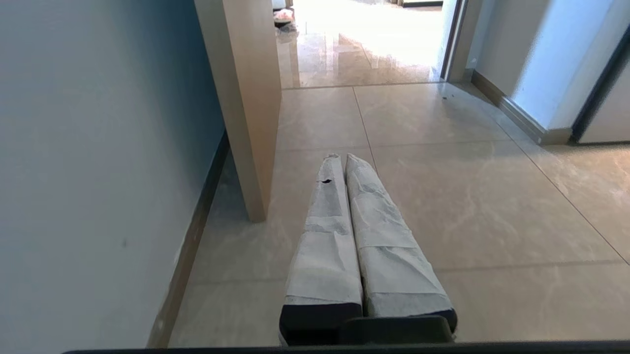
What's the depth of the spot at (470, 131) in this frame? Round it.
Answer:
about 142 cm
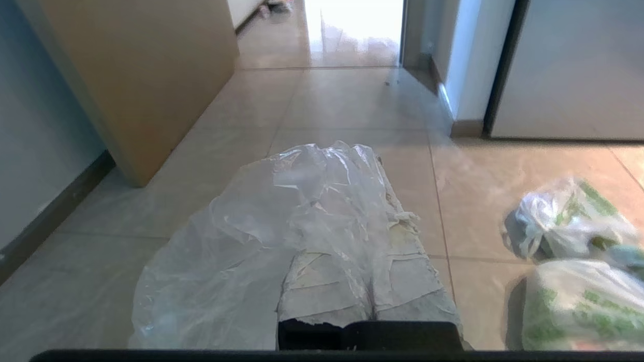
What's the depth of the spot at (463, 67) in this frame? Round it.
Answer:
about 118 cm
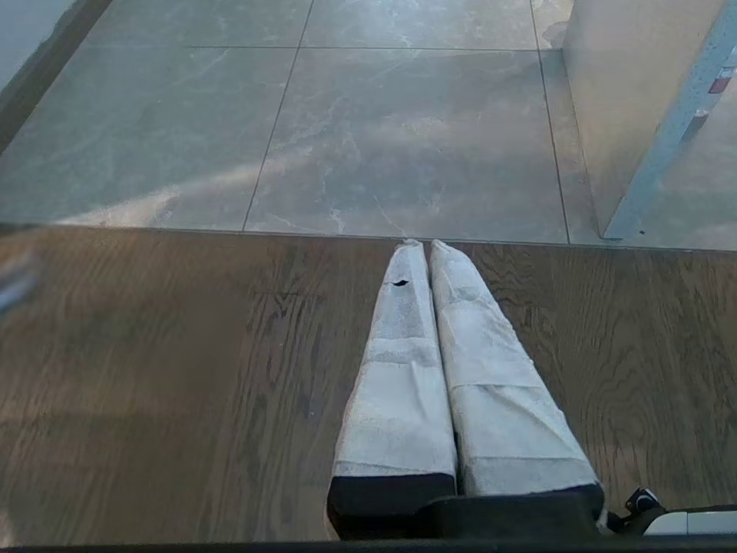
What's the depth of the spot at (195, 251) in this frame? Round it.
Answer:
about 94 cm
